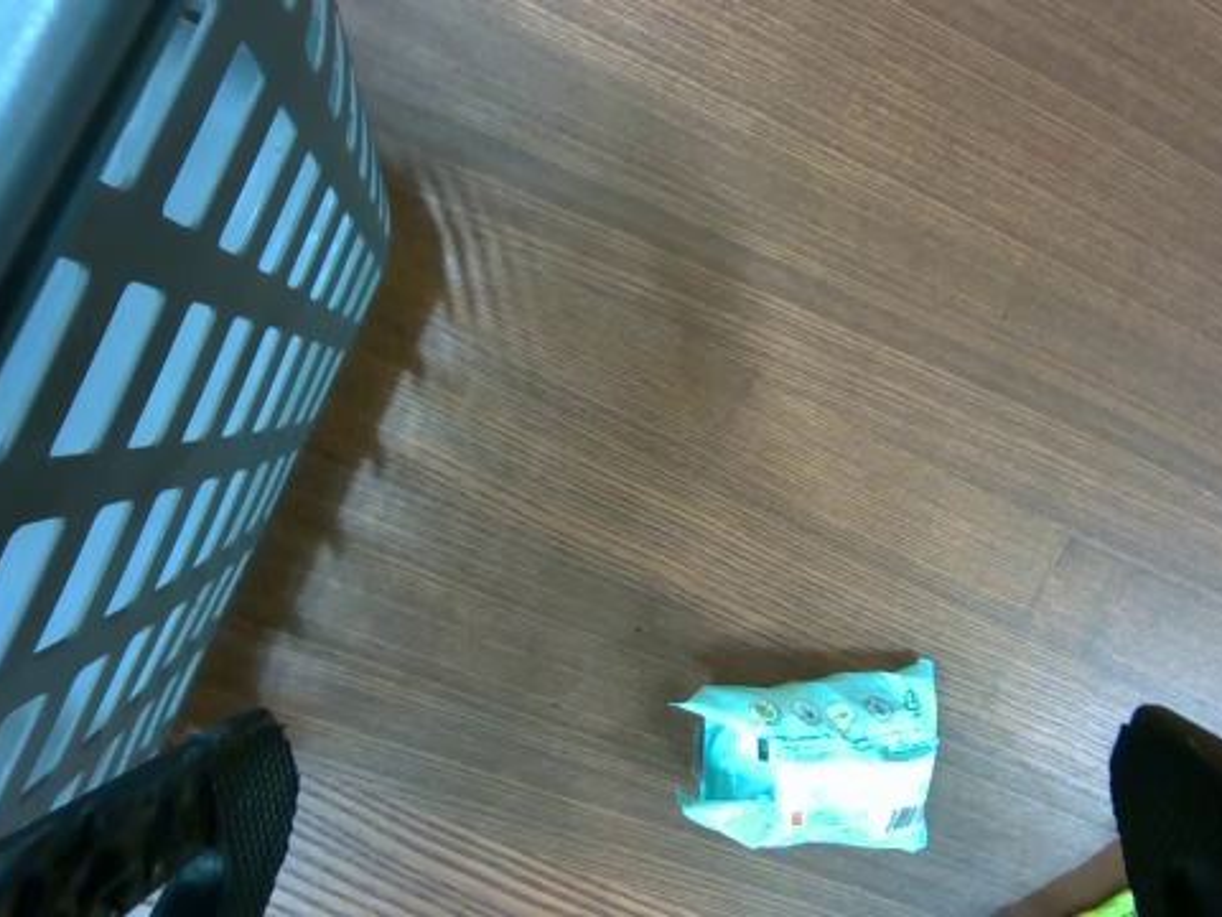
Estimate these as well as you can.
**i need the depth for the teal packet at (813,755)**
0.31 m.

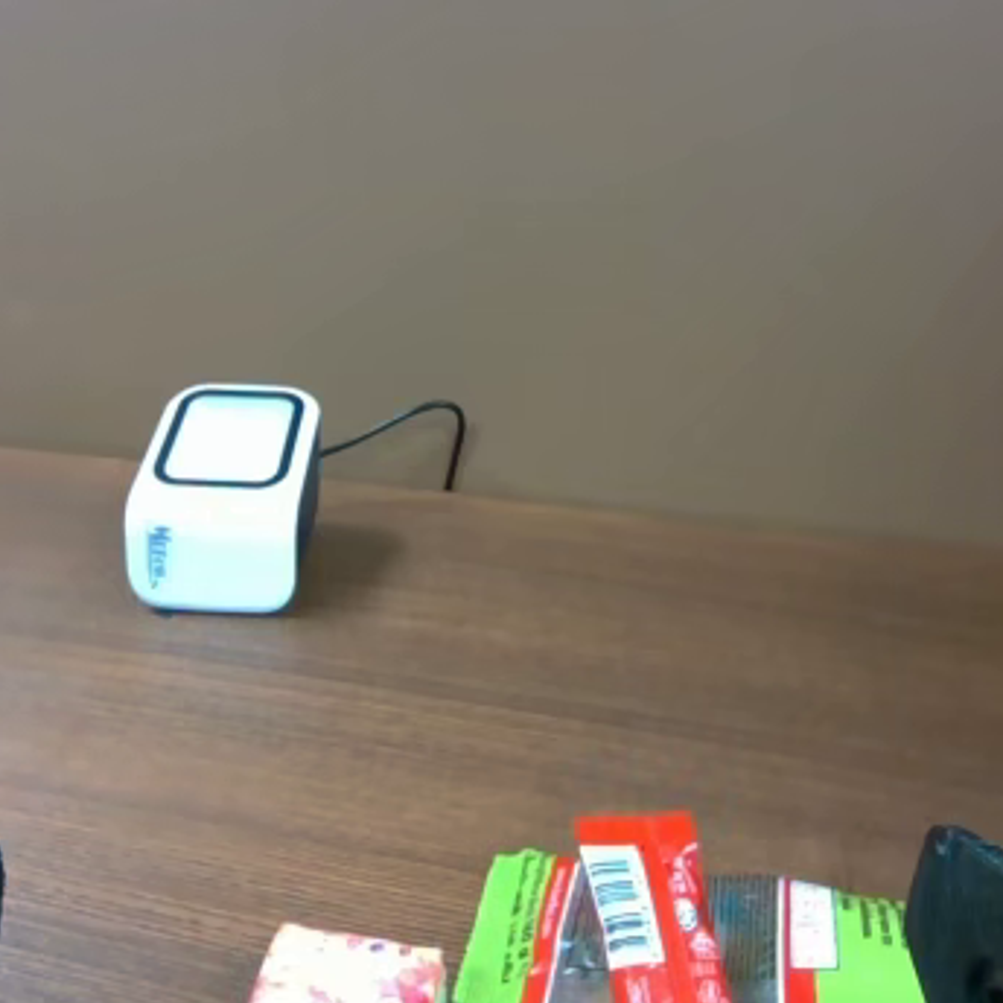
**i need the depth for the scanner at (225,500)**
0.48 m.

